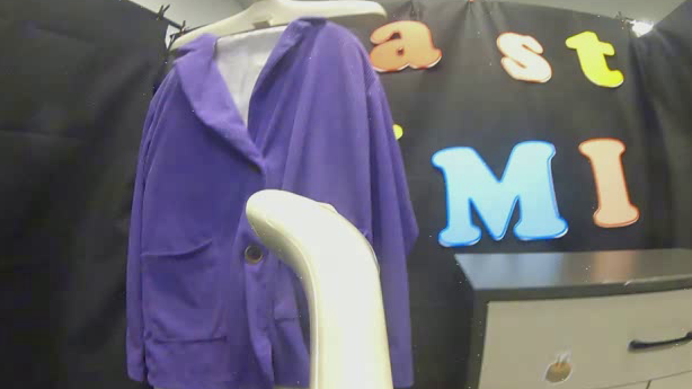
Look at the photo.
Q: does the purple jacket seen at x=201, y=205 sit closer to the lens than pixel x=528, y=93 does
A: Yes
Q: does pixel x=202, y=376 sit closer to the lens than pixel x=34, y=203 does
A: Yes
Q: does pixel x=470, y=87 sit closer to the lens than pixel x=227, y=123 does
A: No
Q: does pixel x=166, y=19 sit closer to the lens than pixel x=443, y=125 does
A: No
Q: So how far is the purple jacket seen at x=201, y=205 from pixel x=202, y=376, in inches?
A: 10.0 in
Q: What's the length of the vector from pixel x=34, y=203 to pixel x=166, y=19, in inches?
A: 39.7 in
